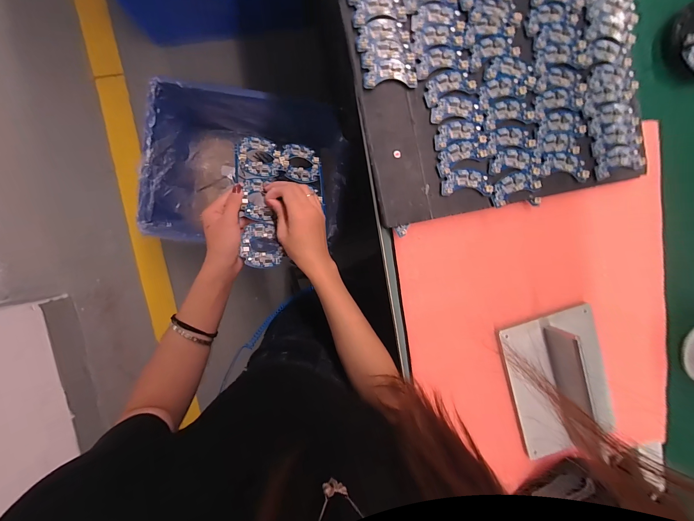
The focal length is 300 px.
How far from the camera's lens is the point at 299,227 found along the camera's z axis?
16.33 inches

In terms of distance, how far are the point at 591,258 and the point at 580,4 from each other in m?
0.33

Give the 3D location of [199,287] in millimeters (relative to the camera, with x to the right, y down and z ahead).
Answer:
(-195, 36, 397)

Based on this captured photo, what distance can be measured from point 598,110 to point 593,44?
0.08 m

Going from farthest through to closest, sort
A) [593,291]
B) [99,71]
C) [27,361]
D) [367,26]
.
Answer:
[99,71], [27,361], [593,291], [367,26]

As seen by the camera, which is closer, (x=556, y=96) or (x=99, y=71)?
(x=556, y=96)

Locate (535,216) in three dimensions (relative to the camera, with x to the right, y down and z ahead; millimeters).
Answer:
(261, -61, 417)

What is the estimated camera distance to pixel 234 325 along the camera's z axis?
1.09m

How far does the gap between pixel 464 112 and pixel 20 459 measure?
1331 millimetres

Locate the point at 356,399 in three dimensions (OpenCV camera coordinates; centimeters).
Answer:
(1.4, 21.0, 45.5)

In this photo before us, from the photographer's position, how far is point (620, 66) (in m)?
0.39

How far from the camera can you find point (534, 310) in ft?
1.42

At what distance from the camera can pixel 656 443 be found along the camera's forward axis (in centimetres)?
47.6

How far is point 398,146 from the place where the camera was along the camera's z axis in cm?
38.3

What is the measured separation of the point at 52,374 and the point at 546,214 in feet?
4.48

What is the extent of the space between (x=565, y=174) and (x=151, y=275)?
1.24 meters

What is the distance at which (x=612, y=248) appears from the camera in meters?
0.43

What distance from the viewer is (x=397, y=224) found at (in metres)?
0.39

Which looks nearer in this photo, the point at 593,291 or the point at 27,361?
the point at 593,291

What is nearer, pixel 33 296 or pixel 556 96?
pixel 556 96

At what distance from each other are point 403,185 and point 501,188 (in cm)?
12.6

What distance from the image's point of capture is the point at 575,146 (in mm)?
386

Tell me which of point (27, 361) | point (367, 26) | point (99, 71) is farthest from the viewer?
point (99, 71)
